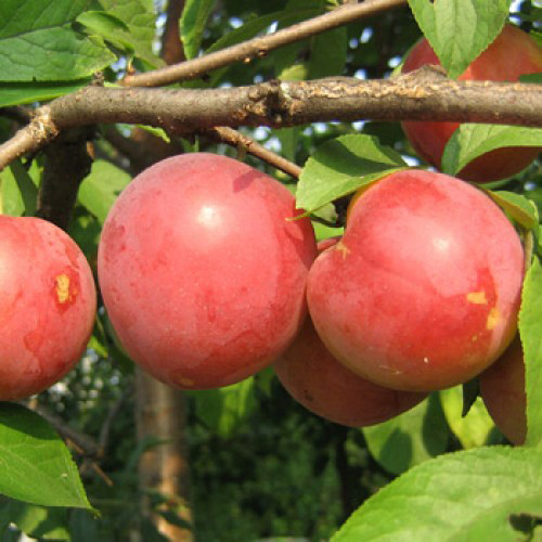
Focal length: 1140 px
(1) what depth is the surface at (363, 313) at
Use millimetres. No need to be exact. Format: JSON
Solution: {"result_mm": 205}
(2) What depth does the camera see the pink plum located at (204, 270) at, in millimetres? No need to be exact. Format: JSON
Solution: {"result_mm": 209}
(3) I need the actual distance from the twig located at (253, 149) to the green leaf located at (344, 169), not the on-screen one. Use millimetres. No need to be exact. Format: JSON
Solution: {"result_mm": 23}
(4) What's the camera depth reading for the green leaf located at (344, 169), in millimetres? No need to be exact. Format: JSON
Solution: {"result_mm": 219}
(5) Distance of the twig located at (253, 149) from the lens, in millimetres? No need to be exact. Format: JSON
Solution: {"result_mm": 233}
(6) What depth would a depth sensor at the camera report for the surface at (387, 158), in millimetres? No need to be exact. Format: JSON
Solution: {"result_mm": 227}
